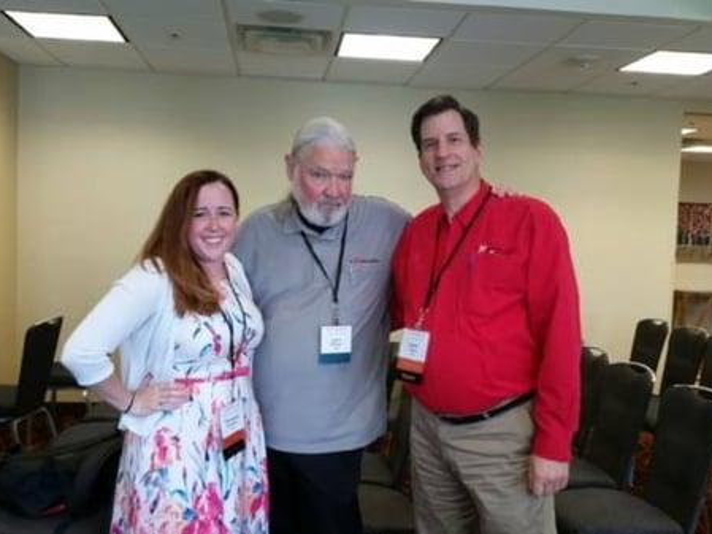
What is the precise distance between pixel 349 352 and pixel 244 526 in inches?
20.3

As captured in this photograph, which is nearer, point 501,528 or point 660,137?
point 501,528

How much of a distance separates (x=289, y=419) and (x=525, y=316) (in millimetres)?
663

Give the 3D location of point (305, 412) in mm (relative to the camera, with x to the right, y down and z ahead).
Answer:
(-133, 381, 1900)

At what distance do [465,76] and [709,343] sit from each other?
2.52m

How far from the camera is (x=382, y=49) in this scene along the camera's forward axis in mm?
4726

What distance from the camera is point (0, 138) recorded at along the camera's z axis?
5.10m

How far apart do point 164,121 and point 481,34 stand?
8.53 feet

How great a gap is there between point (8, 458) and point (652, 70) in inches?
184

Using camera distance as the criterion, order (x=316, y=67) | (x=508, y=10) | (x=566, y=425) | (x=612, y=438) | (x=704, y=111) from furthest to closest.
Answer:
1. (x=704, y=111)
2. (x=316, y=67)
3. (x=508, y=10)
4. (x=612, y=438)
5. (x=566, y=425)

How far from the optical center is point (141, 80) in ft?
18.2

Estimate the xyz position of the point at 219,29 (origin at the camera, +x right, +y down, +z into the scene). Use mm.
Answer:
(-805, -1404, 4282)

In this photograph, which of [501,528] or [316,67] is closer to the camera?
[501,528]

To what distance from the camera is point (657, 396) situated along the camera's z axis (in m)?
4.51

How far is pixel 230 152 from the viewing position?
18.7 ft

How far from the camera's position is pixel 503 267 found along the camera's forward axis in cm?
177

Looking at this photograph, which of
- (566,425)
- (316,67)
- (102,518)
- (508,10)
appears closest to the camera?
(566,425)

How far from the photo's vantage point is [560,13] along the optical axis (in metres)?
3.81

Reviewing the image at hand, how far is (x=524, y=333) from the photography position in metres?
1.78

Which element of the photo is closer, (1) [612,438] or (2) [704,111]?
(1) [612,438]

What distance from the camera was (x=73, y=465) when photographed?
2.21 metres

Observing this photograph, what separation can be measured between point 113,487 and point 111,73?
408cm

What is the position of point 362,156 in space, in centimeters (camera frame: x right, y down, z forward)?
(5, -89, 582)
